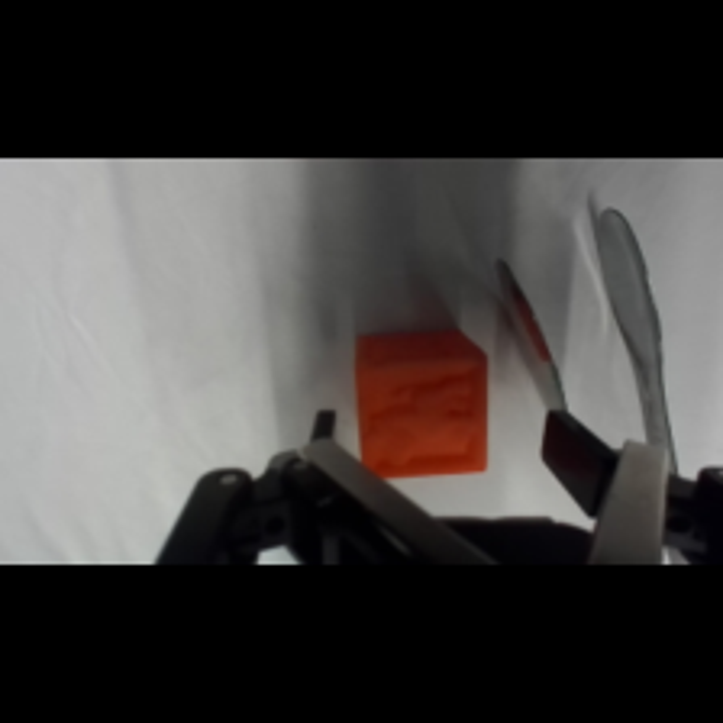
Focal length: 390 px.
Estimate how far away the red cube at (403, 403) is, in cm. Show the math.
True size ≈ 5.4 cm
Opposite edges: (359, 403), (485, 403)
Apparent size = 485 - 359 = 126 px
Distance from the camera = focal length * true size / apparent size = 390 * 5.4 / 126 = 16.7 cm
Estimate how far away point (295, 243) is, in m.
0.199
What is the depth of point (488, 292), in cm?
20.6
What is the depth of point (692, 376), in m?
0.217
